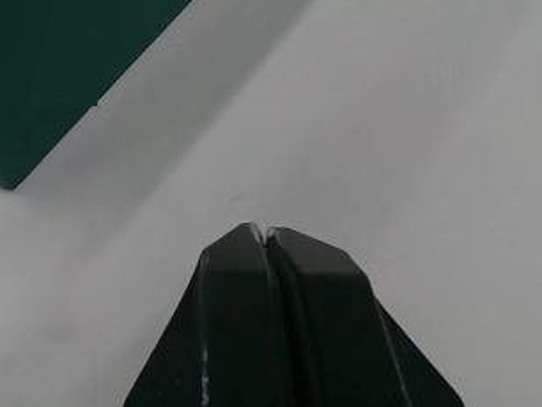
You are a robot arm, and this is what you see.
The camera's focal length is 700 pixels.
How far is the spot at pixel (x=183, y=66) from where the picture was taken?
Close to 0.173m.
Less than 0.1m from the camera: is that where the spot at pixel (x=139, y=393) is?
yes
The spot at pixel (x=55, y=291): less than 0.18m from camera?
yes
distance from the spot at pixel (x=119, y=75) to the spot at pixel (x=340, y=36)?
I'd say 0.059m.
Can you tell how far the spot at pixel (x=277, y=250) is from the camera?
I'd estimate 0.085m.
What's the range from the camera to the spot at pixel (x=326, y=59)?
About 0.177m from the camera.
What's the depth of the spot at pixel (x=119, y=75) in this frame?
Roughly 0.167m.
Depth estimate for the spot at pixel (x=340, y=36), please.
0.182m from the camera.
